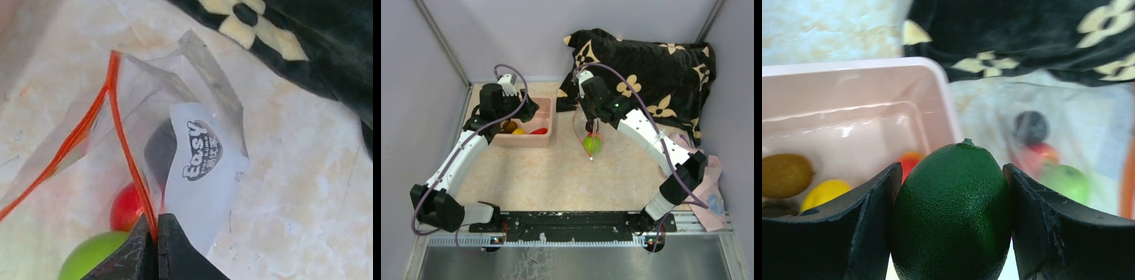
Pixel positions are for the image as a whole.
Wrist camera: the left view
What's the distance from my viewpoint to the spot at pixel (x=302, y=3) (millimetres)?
The distance between the lens and the spot at pixel (x=302, y=3) is 331 millimeters.
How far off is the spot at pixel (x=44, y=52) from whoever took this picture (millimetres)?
The distance from the camera to the spot at pixel (x=44, y=52) is 375 millimeters.
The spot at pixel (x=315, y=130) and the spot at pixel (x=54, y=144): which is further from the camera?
Checking the spot at pixel (x=315, y=130) against the spot at pixel (x=54, y=144), the farther from the camera turns out to be the spot at pixel (x=315, y=130).
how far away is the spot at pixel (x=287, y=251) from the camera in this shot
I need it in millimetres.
The distance between the lens and the spot at pixel (x=287, y=251) is 413 millimeters.
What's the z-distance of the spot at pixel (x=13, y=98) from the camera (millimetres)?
The camera's distance to the spot at pixel (x=13, y=98) comes out to 367 millimeters.
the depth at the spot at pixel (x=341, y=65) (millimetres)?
From the viewpoint of this photo, the spot at pixel (x=341, y=65) is 372 millimeters away.
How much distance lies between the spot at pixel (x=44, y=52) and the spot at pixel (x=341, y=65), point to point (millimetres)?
Between the spot at pixel (x=44, y=52) and the spot at pixel (x=341, y=65), the distance is 283 millimeters.
